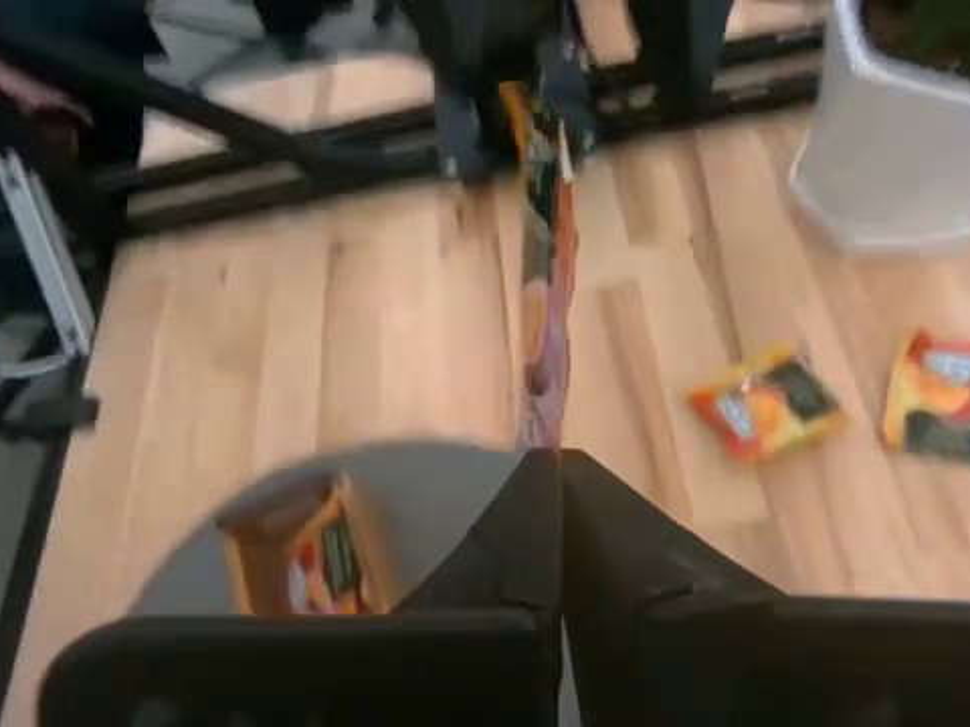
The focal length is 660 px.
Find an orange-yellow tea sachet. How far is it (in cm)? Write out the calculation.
Pixel: (770, 410)
Edges: (741, 363), (787, 447)
Size in pixels = √((787 − 741)² + (447 − 363)²) = 96 px
Real size ≈ 5.9 cm
Distance from the camera = focal length × real size ÷ size in pixels = 660 × 5.9 ÷ 96 = 40.6 cm
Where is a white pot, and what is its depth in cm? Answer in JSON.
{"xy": [924, 142], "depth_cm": 33.9}
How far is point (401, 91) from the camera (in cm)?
59.2
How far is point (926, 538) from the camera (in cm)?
34.7
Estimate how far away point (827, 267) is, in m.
0.433
